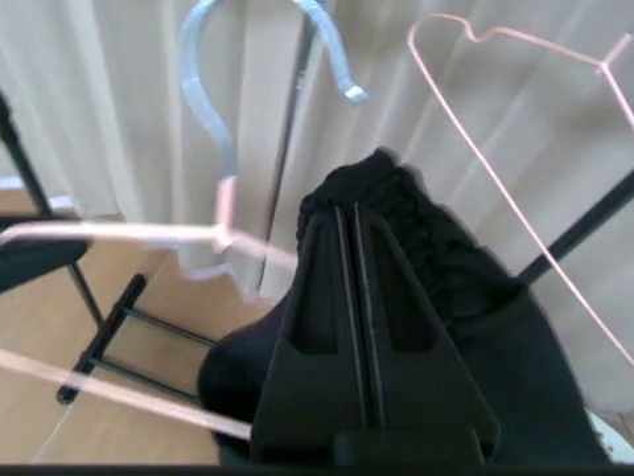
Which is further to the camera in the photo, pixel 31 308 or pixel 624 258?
pixel 31 308

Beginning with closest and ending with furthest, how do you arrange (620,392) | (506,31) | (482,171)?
(506,31) < (482,171) < (620,392)

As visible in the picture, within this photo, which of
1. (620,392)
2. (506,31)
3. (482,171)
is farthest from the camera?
(620,392)

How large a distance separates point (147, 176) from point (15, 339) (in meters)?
0.556

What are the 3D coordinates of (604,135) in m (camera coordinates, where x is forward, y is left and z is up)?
(0.642, -0.439, 0.157)

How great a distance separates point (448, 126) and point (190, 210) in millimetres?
681

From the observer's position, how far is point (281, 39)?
2.187 feet

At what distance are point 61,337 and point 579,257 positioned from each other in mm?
1257

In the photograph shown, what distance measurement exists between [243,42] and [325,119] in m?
0.187

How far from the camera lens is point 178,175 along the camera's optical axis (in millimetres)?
1000

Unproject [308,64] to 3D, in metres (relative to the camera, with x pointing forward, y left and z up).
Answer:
(0.682, 0.014, 0.281)

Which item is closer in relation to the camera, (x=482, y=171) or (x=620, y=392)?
(x=482, y=171)

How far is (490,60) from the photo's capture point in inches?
24.05

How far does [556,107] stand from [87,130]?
0.918 m

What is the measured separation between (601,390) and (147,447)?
1.202 m

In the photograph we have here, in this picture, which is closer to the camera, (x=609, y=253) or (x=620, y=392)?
(x=609, y=253)

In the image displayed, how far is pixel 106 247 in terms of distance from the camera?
129.3cm

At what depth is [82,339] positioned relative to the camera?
111.8 cm

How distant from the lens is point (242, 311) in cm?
128.1

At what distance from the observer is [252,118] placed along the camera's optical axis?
814mm

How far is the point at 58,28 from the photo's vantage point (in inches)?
28.38

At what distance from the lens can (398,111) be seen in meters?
0.733

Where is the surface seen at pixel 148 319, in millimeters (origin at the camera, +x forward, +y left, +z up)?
(1192, 477, -230)
